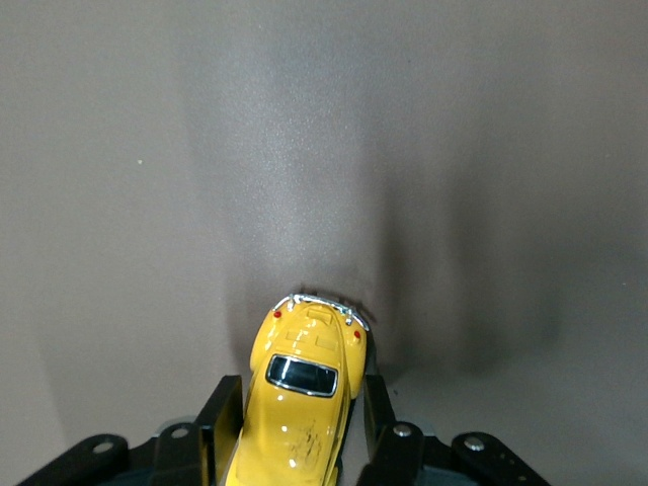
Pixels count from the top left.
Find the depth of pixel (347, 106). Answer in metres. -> Somewhere near 0.141 m.
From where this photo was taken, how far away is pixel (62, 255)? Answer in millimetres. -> Its depth is about 164 mm.
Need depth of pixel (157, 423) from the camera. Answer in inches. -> Depth: 6.9 in.
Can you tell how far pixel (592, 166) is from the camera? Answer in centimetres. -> Its depth is about 13.5 cm.
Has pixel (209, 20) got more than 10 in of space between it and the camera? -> No
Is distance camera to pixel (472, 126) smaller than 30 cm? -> Yes
